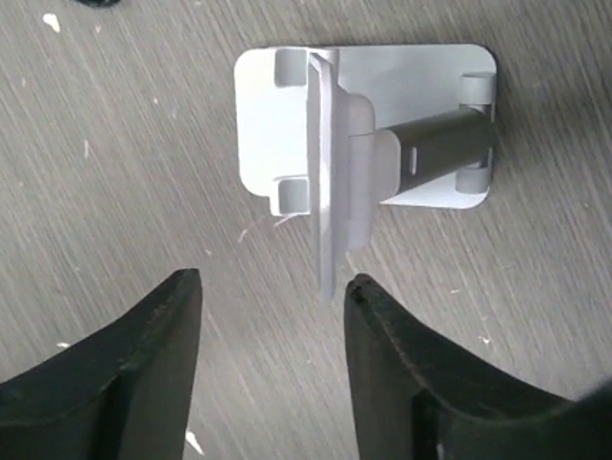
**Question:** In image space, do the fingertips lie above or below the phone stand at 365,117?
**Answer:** Below.

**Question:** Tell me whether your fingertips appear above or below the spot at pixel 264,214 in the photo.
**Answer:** Below.

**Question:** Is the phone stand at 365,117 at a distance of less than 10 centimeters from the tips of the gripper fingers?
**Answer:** Yes.

